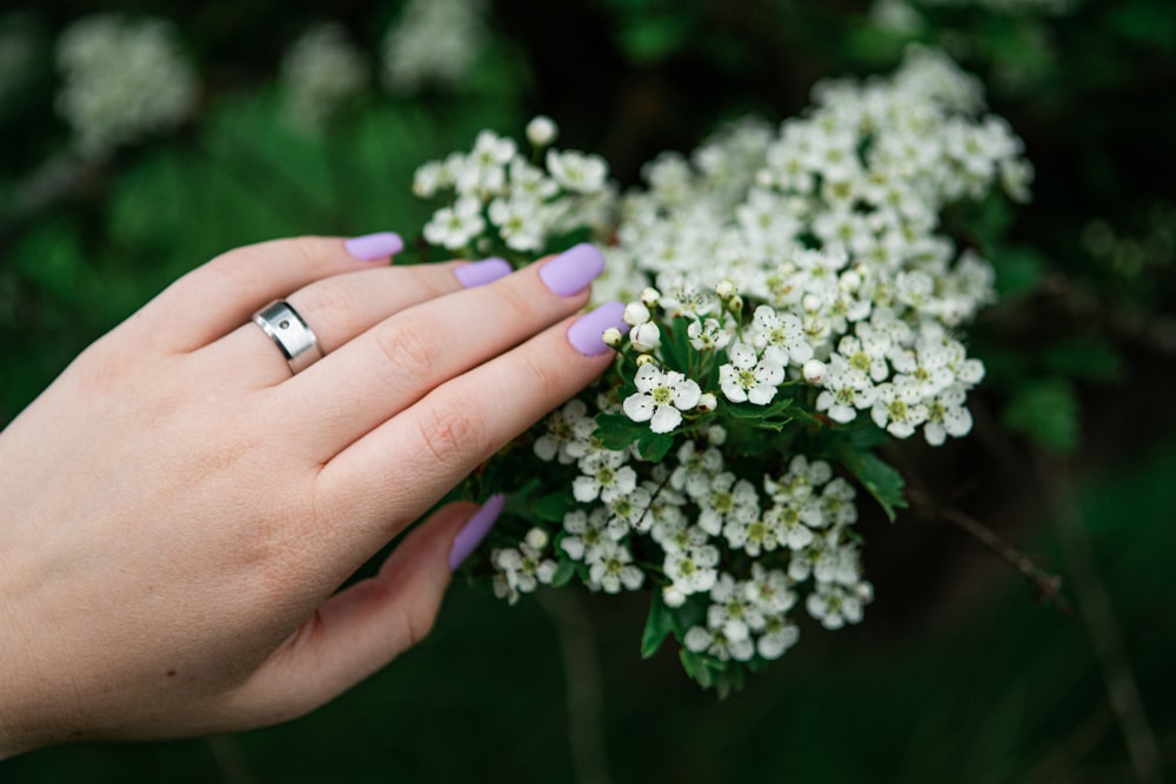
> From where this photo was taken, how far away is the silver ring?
28.3 cm
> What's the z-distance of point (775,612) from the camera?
28.1 cm
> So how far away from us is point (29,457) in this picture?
28.3 cm
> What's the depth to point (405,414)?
27.0 cm
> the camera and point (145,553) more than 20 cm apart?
Yes
